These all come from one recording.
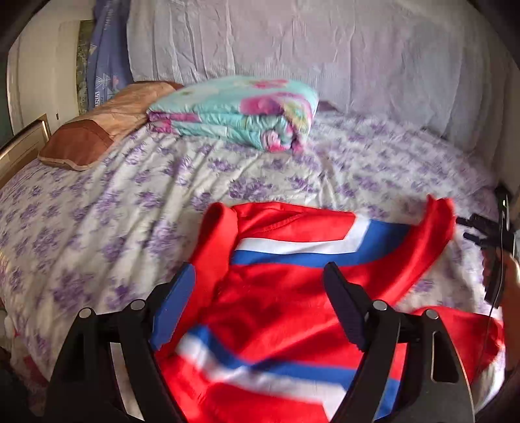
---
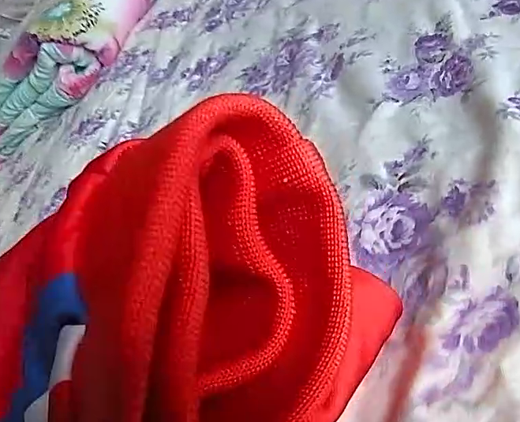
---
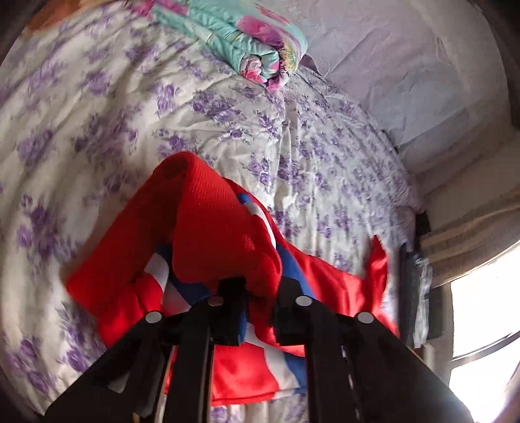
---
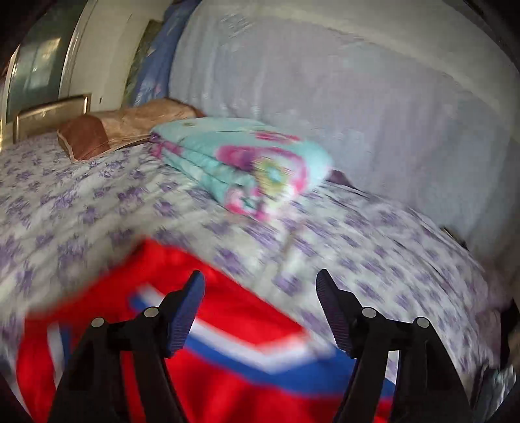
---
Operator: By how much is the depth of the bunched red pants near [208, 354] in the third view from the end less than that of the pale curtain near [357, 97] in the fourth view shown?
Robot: 436 mm
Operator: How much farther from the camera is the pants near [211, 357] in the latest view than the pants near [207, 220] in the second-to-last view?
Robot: 79 mm
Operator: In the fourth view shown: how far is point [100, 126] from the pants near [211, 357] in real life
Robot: 640 mm
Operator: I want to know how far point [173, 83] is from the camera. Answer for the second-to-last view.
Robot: 200 mm
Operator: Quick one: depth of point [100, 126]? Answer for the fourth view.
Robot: 399 mm
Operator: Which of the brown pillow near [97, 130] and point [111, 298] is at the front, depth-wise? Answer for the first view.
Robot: Point [111, 298]
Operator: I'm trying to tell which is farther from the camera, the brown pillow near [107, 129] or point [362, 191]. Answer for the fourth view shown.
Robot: Point [362, 191]
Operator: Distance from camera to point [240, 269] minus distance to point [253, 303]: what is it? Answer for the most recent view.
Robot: 78 mm
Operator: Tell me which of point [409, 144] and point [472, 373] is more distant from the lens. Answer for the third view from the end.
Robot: Point [409, 144]
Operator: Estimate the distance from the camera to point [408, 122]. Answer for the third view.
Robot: 611 mm
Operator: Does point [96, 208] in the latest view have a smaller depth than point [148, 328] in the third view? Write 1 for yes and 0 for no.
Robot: 0
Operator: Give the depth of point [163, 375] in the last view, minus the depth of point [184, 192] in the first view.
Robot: -261 mm
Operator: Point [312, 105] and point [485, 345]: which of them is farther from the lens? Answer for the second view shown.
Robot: Point [312, 105]
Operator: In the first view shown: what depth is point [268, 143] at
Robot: 418 mm
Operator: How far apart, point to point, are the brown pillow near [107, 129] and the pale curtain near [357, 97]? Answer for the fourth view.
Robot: 790 mm
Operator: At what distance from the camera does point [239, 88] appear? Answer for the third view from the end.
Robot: 307 mm
